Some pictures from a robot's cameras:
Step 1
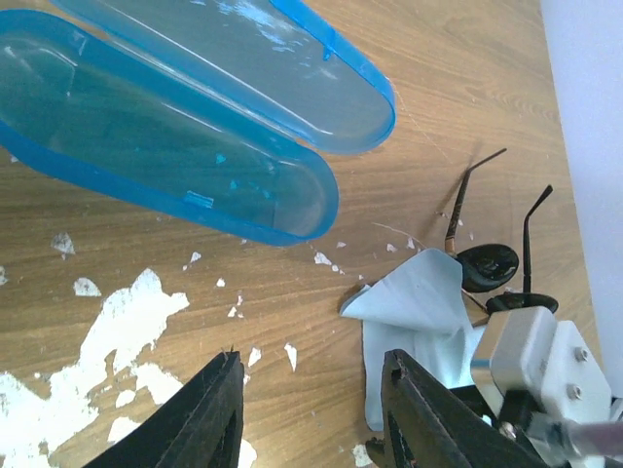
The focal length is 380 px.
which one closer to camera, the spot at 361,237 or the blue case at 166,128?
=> blue case at 166,128
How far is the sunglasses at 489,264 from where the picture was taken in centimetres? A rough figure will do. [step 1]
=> 30
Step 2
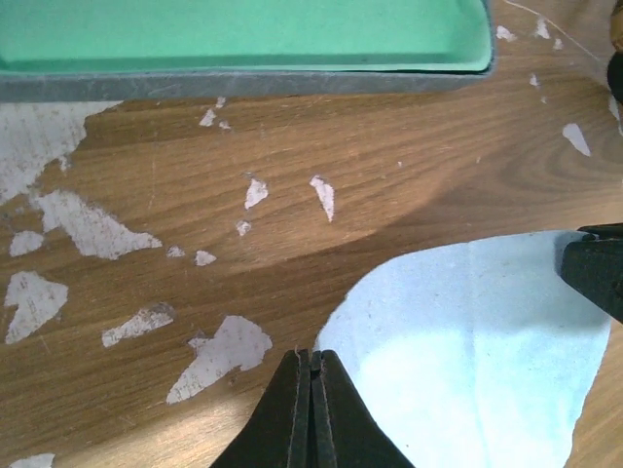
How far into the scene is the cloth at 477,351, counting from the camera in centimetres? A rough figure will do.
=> 15
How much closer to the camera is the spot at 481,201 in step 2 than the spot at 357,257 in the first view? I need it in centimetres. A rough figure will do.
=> 10
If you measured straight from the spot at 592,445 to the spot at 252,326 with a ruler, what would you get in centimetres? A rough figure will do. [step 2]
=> 19
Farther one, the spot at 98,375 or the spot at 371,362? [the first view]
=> spot at 371,362
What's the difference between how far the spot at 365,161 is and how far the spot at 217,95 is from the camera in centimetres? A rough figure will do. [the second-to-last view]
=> 8
